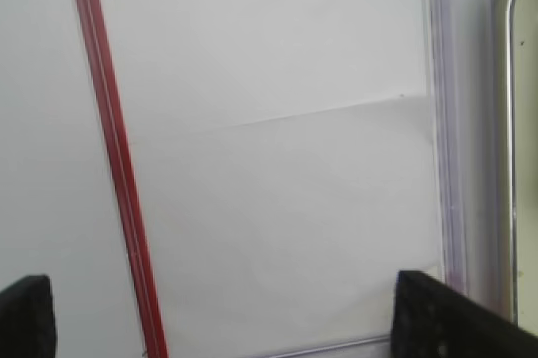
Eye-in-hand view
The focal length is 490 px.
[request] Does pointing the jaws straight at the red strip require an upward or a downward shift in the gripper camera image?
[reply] Up.
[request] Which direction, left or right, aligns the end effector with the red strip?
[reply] Left.
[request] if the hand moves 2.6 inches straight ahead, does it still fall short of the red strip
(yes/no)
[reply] Yes.
